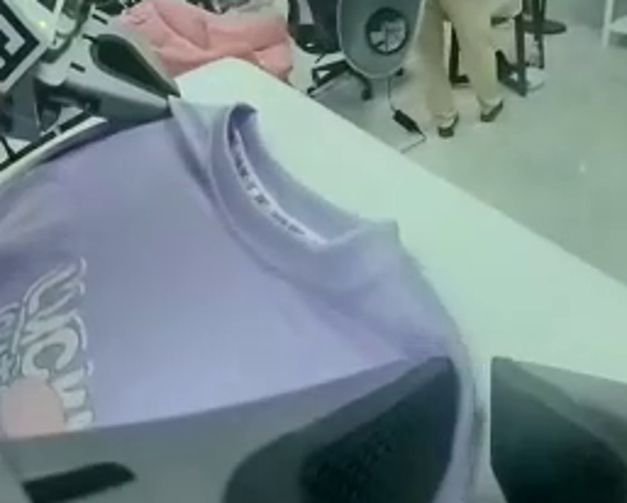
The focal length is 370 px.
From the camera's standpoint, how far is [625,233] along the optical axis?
3.050 feet

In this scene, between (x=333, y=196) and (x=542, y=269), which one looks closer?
(x=542, y=269)

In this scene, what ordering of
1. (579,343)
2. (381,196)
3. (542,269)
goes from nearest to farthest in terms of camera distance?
(579,343)
(542,269)
(381,196)

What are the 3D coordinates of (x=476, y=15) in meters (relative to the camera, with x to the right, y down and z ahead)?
(0.575, -0.925, 1.149)

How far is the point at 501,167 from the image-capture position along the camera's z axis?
4.387 ft

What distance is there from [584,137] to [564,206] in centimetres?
49.3

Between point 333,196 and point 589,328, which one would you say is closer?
point 589,328

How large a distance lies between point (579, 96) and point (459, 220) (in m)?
2.017

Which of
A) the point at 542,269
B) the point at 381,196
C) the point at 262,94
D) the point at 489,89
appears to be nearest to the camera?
the point at 542,269

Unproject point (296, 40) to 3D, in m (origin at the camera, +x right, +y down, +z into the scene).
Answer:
(-0.165, -1.158, 1.940)

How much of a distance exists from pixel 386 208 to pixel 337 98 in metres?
2.104

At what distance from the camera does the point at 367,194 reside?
201 mm

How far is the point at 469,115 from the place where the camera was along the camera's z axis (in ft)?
5.386

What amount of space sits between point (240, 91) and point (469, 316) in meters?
0.350

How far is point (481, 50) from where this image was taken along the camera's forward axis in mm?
1272

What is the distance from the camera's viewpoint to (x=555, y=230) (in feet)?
3.483

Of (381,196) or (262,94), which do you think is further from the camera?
(262,94)

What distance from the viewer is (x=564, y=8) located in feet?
8.046

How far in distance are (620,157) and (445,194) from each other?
155.5cm

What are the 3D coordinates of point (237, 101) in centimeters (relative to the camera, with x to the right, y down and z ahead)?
(-8.1, -14.4, 36.6)

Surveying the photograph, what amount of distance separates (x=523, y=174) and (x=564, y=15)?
252.0cm

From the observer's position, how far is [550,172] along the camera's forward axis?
122.7 centimetres

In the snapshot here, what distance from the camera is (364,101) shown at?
2017mm
